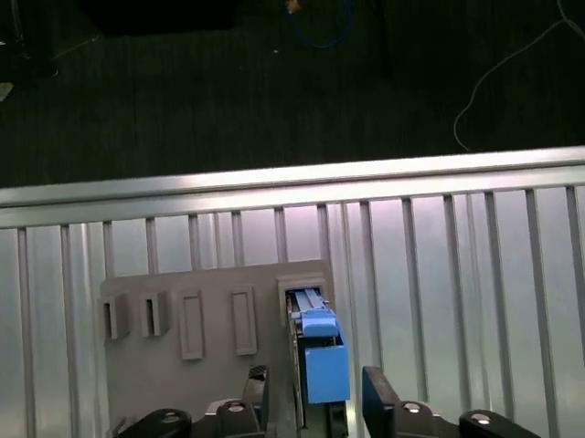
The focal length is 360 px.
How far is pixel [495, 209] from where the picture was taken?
Pixel [495, 209] is at a depth of 34.1 centimeters.
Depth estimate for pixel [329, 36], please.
From the viewpoint of this photo, pixel [329, 36] is 118.4 centimeters away.
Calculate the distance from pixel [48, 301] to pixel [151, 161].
The distance of pixel [48, 301] from pixel [151, 161] is about 90.0 centimeters.
